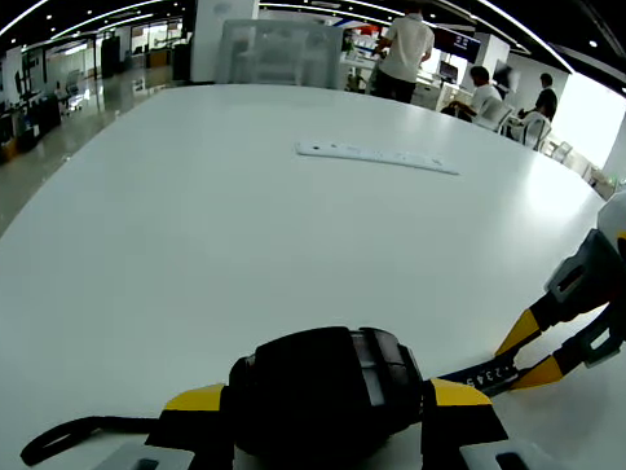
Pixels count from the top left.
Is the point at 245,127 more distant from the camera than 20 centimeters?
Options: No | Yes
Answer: Yes
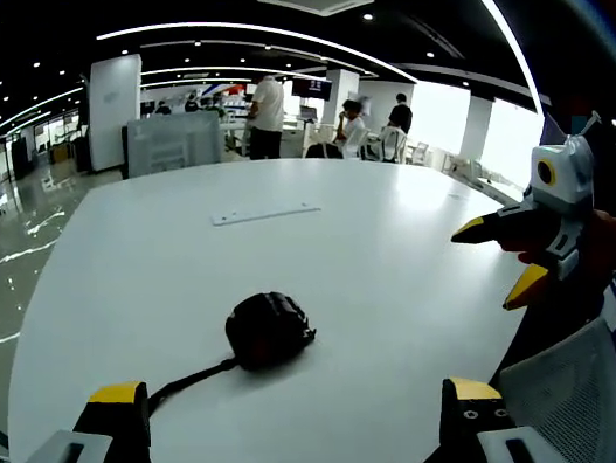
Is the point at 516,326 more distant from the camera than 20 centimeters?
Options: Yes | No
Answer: Yes
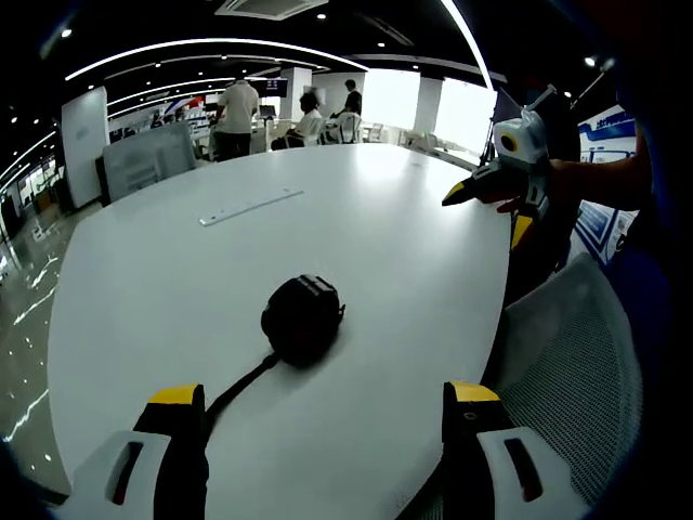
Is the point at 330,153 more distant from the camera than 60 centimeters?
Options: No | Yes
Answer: Yes
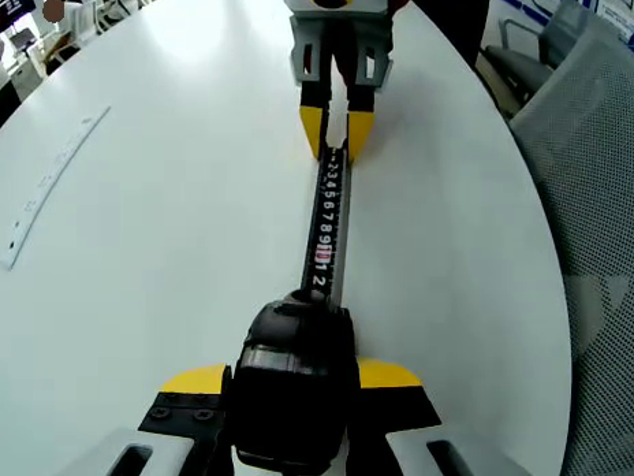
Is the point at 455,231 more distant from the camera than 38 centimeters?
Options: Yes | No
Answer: No
